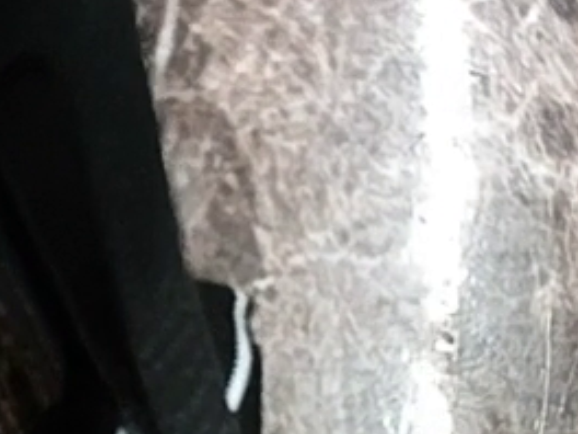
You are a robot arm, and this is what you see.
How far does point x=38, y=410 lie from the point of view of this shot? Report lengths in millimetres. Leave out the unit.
100
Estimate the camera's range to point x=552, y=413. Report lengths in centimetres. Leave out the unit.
10.7
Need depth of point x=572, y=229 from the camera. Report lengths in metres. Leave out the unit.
0.110
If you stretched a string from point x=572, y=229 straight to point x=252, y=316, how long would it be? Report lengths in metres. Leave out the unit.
0.050
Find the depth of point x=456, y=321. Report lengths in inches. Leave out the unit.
4.2
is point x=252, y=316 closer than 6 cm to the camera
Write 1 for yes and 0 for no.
0
